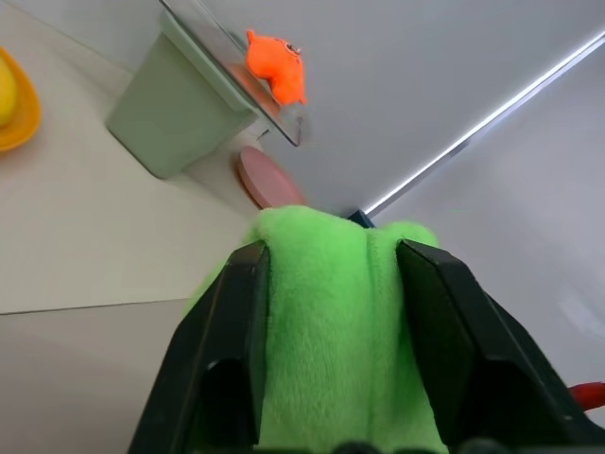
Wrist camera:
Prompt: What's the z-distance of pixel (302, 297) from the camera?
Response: about 0.087 m

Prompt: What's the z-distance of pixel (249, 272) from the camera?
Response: about 0.073 m

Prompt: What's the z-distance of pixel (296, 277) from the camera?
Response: about 0.090 m

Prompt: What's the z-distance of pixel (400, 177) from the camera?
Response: about 1.196 m

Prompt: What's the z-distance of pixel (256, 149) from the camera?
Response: about 0.764 m

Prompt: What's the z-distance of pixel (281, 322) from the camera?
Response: about 0.086 m

